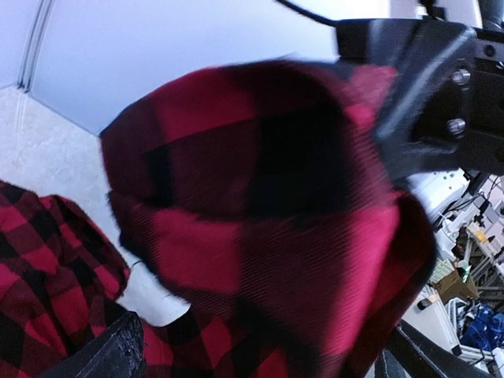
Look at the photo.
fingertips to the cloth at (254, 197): 5.0 cm.
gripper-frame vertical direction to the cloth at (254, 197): Up.
